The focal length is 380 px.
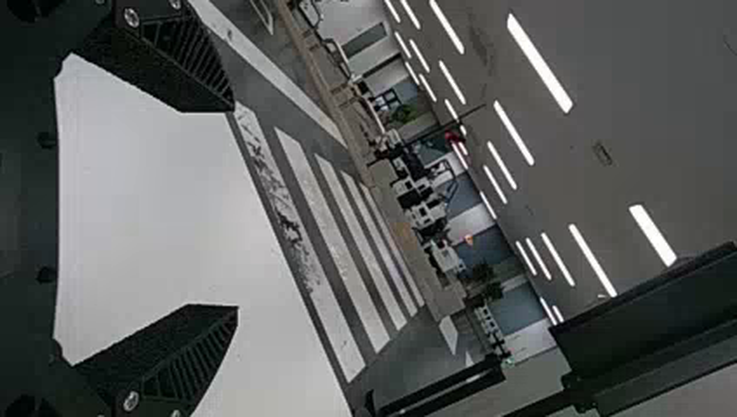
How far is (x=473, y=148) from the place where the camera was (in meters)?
11.062

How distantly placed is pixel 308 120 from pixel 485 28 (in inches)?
109.76

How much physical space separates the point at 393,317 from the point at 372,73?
44.808 ft

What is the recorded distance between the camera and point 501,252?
14708mm

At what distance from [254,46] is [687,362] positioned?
4.688 m

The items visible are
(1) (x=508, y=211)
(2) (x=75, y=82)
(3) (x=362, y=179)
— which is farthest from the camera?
(1) (x=508, y=211)

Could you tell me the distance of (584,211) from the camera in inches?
202.93

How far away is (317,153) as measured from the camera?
4.623 m

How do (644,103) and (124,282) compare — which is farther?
(644,103)

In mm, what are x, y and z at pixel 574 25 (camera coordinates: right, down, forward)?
(1680, -1530, 3146)

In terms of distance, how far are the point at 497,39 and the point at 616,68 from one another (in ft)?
7.954

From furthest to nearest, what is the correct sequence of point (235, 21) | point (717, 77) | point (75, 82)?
point (235, 21)
point (717, 77)
point (75, 82)

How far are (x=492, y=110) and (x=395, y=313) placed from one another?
177.22 inches

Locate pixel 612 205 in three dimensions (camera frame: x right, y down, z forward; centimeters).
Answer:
(268.7, -1.1, 422.9)

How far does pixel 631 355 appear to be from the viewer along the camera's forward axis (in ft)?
4.260

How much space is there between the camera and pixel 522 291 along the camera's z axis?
14263 millimetres

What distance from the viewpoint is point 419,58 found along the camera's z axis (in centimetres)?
1181.3

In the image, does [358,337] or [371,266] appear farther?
[371,266]

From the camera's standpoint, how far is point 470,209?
50.060 feet

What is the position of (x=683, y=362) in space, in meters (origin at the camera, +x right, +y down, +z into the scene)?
(1.070, 0.538, 1.294)

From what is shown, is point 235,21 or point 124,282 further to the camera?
point 235,21

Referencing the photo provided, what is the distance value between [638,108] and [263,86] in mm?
3395

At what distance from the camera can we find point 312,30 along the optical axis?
8.555m
